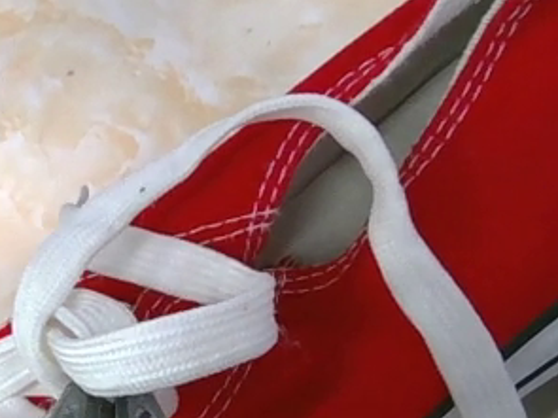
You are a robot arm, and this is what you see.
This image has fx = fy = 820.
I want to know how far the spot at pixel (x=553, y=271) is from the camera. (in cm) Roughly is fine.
~15cm.
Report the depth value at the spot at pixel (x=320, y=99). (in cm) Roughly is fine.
~15cm.
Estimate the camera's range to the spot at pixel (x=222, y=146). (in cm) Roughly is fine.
~15cm.
